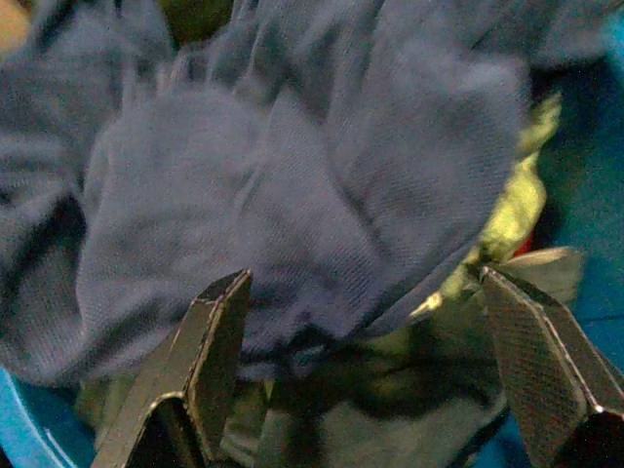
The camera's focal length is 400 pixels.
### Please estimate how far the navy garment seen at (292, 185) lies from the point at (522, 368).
8.5 cm

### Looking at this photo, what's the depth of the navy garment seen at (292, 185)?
13.5 cm

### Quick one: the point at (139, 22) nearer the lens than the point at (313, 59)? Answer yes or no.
no

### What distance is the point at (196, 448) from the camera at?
7.1 cm

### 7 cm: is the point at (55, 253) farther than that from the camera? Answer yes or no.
yes

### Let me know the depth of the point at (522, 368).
8.7 cm

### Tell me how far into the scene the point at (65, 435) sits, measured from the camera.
15.1 cm

